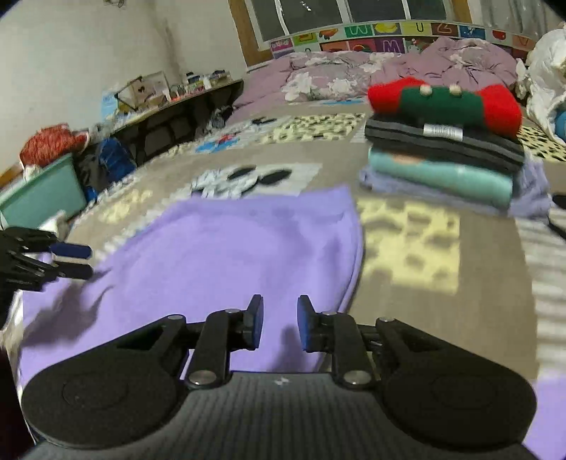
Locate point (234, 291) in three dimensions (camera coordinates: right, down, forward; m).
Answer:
(-0.040, 0.047, 0.231)

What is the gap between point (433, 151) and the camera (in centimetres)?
24.7

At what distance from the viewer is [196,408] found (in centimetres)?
4.7

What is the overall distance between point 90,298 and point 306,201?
310mm

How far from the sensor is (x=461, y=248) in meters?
0.22

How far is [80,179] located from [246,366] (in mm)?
1441

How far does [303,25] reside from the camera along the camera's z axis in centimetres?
127.8

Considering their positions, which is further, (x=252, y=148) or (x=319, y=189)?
(x=252, y=148)

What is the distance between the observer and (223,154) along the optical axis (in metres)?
0.68

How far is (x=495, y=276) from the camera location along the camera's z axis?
17.7 centimetres

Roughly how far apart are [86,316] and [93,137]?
1.37m

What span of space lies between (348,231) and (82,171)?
1.41 metres

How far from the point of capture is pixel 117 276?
298 mm

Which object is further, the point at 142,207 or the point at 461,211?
the point at 142,207

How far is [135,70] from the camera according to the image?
5.123 ft

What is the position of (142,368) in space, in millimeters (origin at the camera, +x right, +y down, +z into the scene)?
(-36, 34, 56)

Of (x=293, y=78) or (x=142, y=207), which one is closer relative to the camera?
(x=142, y=207)

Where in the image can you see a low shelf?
(169, 109)
